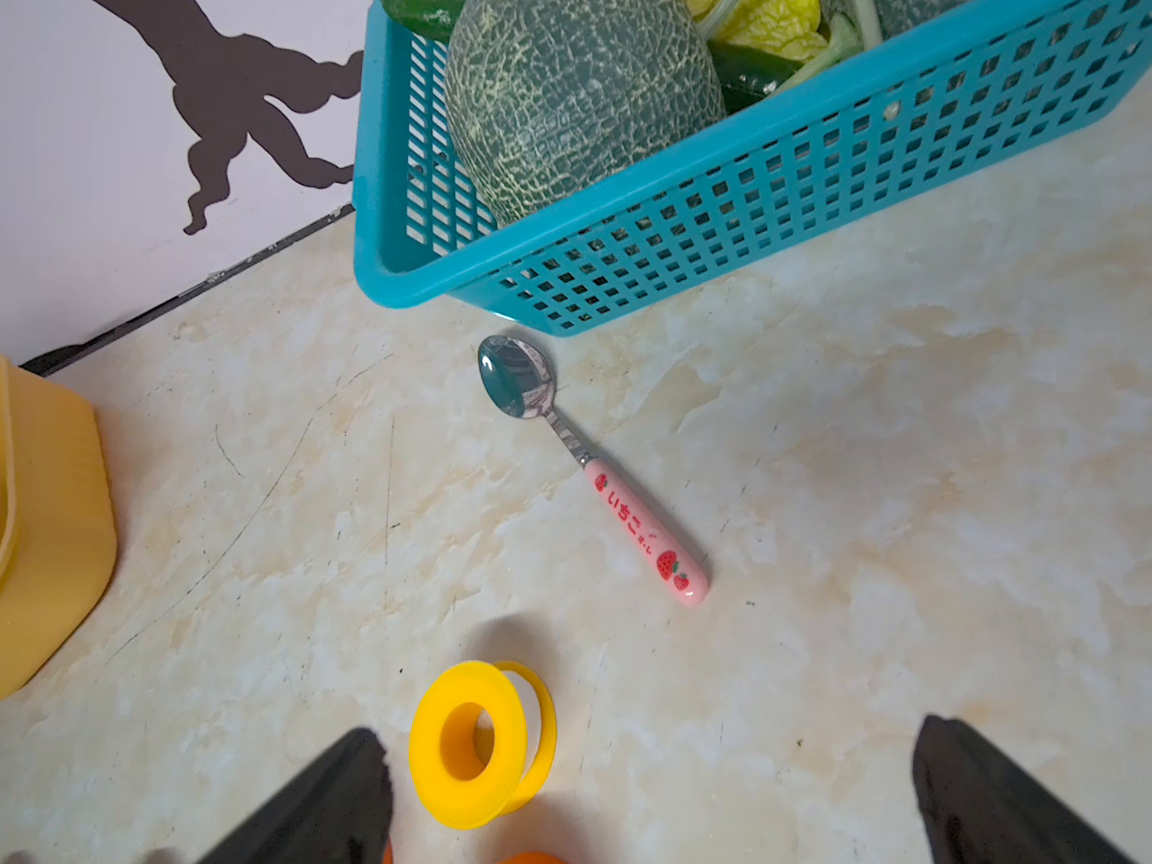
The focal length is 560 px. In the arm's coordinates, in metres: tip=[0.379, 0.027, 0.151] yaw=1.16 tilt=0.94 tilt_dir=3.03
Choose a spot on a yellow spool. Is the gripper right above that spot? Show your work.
Yellow spool: pixel (471, 789)
Where the gripper would land: (793, 732)
Offset right in the picture ≈ -0.126 m
Offset up in the picture ≈ -0.021 m
Picture right, in the arm's axes = (cos(yaw), sin(yaw)) = (cos(1.16), sin(1.16)) = (0.399, 0.917)
Picture up, in the arm's axes = (-sin(yaw), cos(yaw)) = (-0.917, 0.399)
Move = offset right × picture right + offset up × picture up = -0.126 × (0.399, 0.917) + (-0.021) × (-0.917, 0.399) = (-0.031, -0.124) m
Target = tip + move = (0.379, 0.027) + (-0.031, -0.124) = (0.348, -0.097) m
Length of the move = √((-0.031)² + (-0.124)²) = 0.128 m
Lined up (within 0.02 m)? 0.128 ≥ 0.02, so no
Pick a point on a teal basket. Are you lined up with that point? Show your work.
Teal basket: pixel (1022, 66)
Where the gripper would land: (793, 732)
Offset right in the picture ≈ 0.108 m
Offset up in the picture ≈ 0.194 m
Picture right, in the arm's axes = (cos(yaw), sin(yaw)) = (cos(1.16), sin(1.16)) = (0.399, 0.917)
Picture up, in the arm's axes = (-sin(yaw), cos(yaw)) = (-0.917, 0.399)
Move = offset right × picture right + offset up × picture up = 0.108 × (0.399, 0.917) + 0.194 × (-0.917, 0.399) = (-0.135, 0.176) m
Target = tip + move = (0.379, 0.027) + (-0.135, 0.176) = (0.244, 0.203) m
Length of the move = √((-0.135)² + 0.176²) = 0.222 m
Lined up (within 0.02 m)? 0.222 ≥ 0.02, so no
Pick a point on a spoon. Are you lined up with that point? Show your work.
Spoon: pixel (516, 372)
Where the gripper would land: (793, 732)
Offset right in the picture ≈ -0.124 m
Offset up in the picture ≈ 0.157 m
Picture right, in the arm's axes = (cos(yaw), sin(yaw)) = (cos(1.16), sin(1.16)) = (0.399, 0.917)
Picture up, in the arm's axes = (-sin(yaw), cos(yaw)) = (-0.917, 0.399)
Move = offset right × picture right + offset up × picture up = -0.124 × (0.399, 0.917) + 0.157 × (-0.917, 0.399) = (-0.193, -0.051) m
Target = tip + move = (0.379, 0.027) + (-0.193, -0.051) = (0.186, -0.024) m
Length of the move = √((-0.193)² + (-0.051)²) = 0.200 m
Lined up (within 0.02 m)? 0.200 ≥ 0.02, so no
